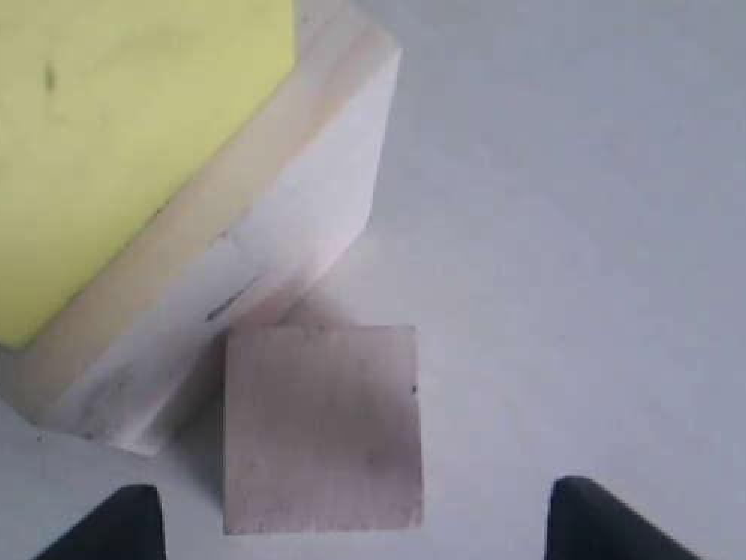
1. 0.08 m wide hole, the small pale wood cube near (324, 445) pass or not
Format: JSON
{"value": true}
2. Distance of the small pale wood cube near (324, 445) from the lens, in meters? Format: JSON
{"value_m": 0.142}
